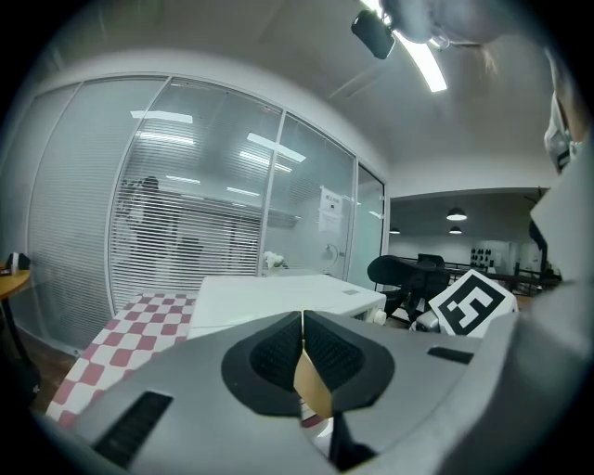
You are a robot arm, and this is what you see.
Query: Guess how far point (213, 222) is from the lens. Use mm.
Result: approx. 835 mm
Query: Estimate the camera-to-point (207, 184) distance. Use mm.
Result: approx. 797 mm
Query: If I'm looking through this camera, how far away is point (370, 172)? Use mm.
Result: approx. 1811 mm
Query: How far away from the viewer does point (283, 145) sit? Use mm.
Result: approx. 1069 mm
